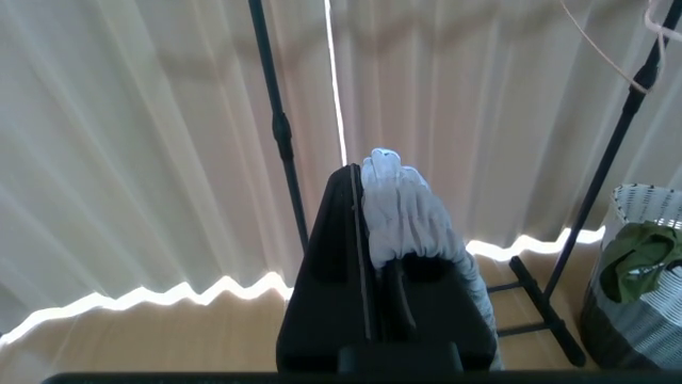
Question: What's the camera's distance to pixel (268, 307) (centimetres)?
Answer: Around 124.7 centimetres.

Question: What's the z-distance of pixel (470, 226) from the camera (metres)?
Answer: It's 1.222 metres away.

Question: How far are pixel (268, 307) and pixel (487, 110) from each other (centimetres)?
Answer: Straight line: 96.7 centimetres.

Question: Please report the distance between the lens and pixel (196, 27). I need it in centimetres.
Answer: It's roughly 74.2 centimetres from the lens.

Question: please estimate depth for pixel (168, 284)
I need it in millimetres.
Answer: Estimated at 1249 millimetres.

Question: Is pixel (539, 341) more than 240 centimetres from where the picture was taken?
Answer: No.

